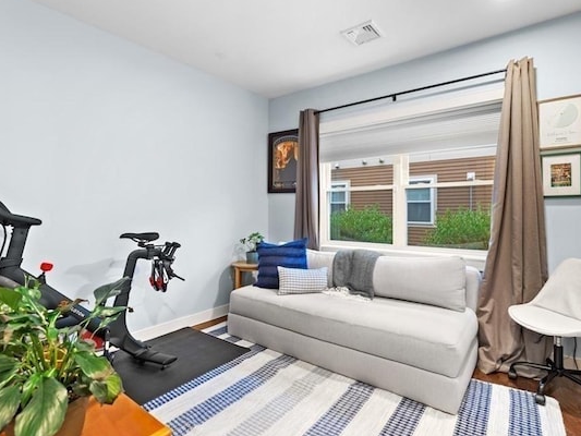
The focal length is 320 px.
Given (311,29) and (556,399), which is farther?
(311,29)

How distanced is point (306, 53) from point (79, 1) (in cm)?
182

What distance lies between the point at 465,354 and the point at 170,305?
107 inches

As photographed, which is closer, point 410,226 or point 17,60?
point 17,60

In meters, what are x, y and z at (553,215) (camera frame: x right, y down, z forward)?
(2.08, -0.02, 2.43)

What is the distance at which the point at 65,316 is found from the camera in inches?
89.9

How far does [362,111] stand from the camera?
11.6ft

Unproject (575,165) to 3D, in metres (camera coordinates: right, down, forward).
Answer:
(2.16, -0.40, 2.32)

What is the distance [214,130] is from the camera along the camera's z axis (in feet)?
12.2

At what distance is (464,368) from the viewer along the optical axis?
2061mm

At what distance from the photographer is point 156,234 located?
2708 millimetres

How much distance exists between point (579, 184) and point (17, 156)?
414 cm

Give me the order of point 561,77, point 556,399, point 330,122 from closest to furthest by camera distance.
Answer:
point 556,399 → point 561,77 → point 330,122

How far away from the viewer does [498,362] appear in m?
2.41

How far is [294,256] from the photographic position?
10.7 feet

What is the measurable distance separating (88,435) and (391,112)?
331cm

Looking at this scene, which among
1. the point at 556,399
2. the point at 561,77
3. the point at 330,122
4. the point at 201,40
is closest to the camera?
the point at 556,399

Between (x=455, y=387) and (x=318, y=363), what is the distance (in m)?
1.00

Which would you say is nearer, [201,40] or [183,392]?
[183,392]

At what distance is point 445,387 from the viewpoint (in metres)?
1.90

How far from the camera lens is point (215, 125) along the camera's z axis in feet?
12.3

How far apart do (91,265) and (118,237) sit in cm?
31

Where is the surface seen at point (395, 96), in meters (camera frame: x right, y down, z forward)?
(1.07, -1.24, 3.24)
